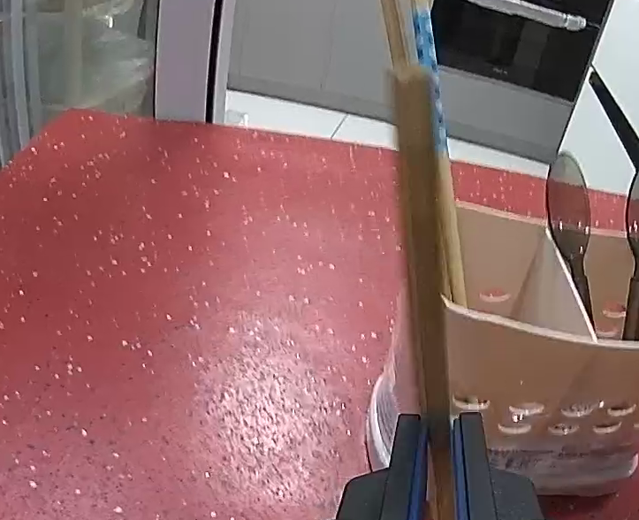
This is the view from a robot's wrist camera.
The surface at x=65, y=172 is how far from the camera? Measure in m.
approx. 0.491 metres
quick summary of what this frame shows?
A gripper holds a wooden stick upright over a speckled red countertop, beside a beige holder with utensils in it.
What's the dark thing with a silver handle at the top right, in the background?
Looks like a built-in oven
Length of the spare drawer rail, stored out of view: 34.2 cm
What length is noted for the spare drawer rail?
The spare drawer rail is noted as 34.2 cm long.
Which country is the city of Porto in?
Porto is in Portugal.
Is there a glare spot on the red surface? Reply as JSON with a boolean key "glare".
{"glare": true}
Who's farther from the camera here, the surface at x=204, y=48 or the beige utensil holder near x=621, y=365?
the surface at x=204, y=48
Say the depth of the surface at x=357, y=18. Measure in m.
approx. 1.865 metres
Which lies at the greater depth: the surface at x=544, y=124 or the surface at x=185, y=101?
the surface at x=544, y=124
